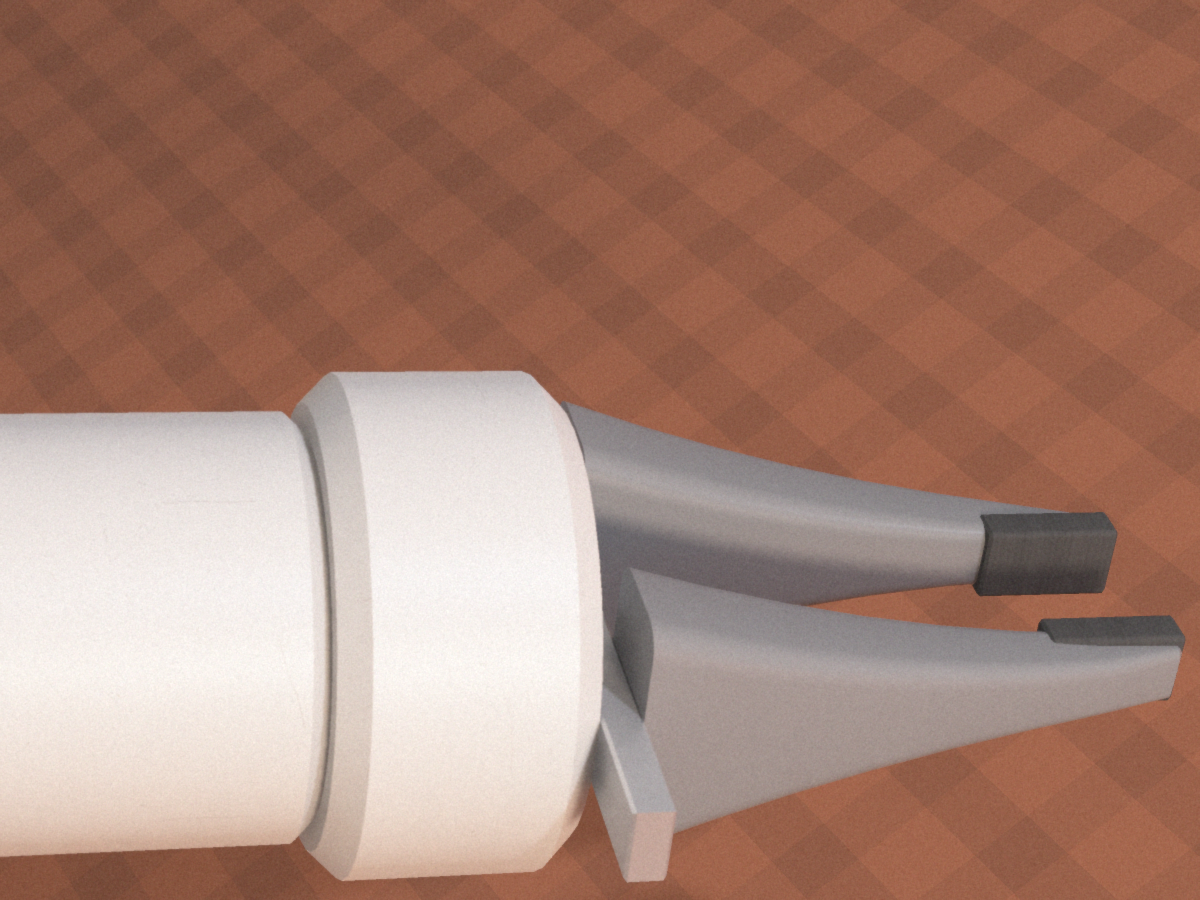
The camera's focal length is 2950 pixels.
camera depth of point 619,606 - 416 mm
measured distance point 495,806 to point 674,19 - 421 mm
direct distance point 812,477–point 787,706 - 57 mm
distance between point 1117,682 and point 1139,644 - 7 mm
